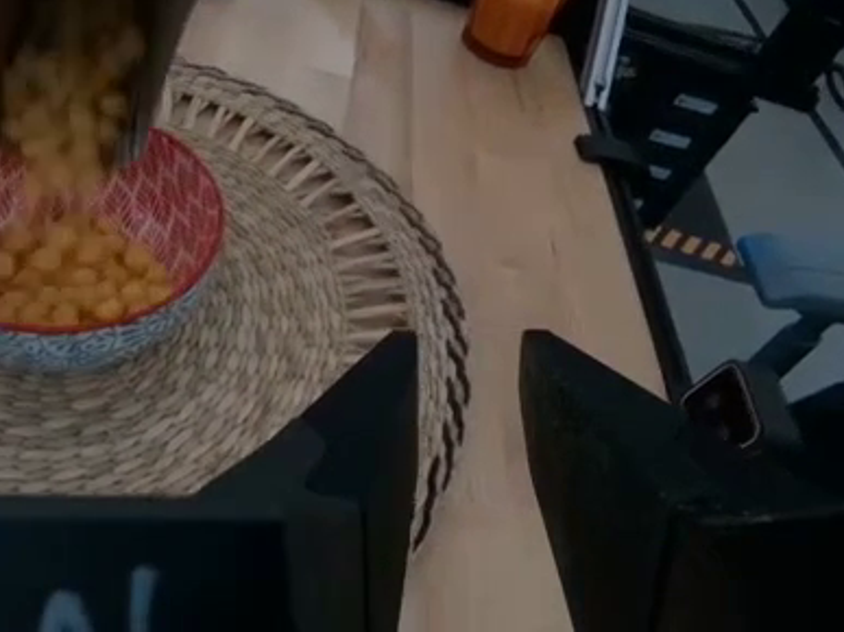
how far is the small patterned bowl located at (x=55, y=245) off the gripper centerline, left or right? Tell me briefly.
14.6 cm left.
How far is the small patterned bowl located at (x=55, y=245) beyond where the jaws currently end, along the gripper axis? Tell me briefly.
Around 15.2 cm to go.
